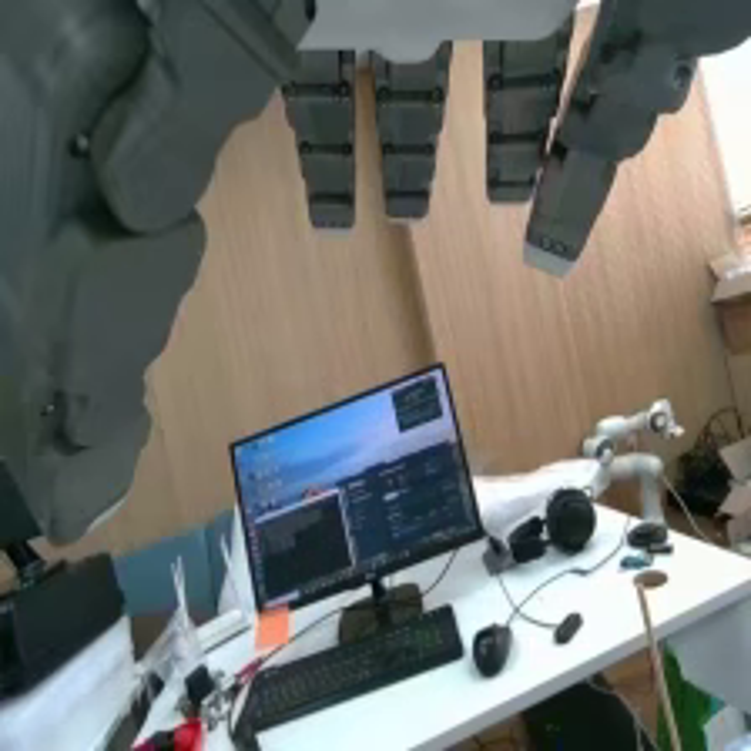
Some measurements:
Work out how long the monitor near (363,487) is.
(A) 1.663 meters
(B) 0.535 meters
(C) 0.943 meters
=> (B) 0.535 meters
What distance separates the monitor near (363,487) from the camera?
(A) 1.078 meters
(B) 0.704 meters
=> (A) 1.078 meters
